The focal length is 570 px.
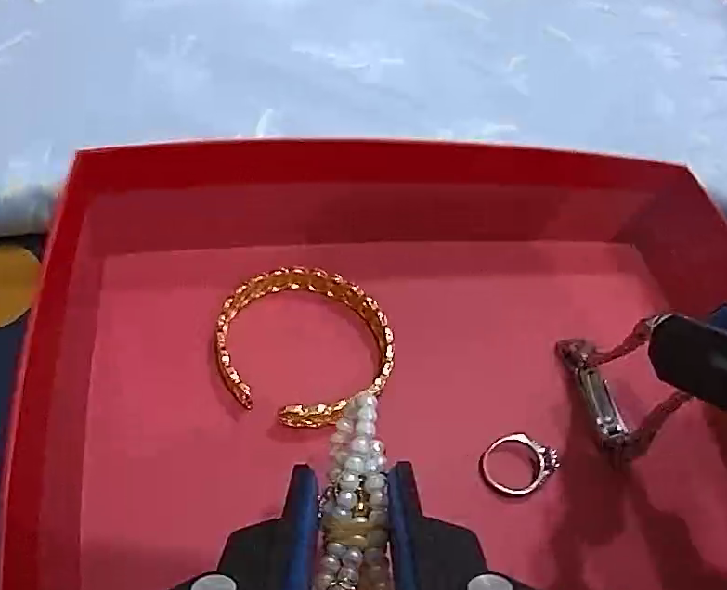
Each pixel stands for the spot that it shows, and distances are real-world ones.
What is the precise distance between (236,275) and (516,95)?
6.27 inches

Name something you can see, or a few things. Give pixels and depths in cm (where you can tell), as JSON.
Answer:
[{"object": "red cardboard tray", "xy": [53, 379], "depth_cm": 13.3}, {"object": "gold bangle", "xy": [305, 346]}, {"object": "white pearl strand", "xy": [353, 461]}]

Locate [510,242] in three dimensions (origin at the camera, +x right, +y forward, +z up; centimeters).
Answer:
(6.1, 23.2, 2.2)

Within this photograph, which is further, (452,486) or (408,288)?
(408,288)

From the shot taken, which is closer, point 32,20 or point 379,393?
point 379,393

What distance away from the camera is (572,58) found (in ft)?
0.98

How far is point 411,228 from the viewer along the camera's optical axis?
0.708ft

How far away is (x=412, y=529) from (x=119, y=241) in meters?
0.15

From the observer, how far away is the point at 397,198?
20.5 cm

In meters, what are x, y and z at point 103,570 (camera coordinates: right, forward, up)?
(-0.071, 0.131, -0.075)

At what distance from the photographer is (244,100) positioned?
21.8 cm

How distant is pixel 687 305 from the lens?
0.21 m

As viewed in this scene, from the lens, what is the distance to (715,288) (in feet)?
0.64

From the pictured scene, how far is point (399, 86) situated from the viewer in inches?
9.49

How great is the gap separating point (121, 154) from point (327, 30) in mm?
143

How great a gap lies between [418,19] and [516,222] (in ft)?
0.47

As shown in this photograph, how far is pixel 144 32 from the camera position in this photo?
243mm

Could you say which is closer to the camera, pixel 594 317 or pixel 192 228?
pixel 192 228
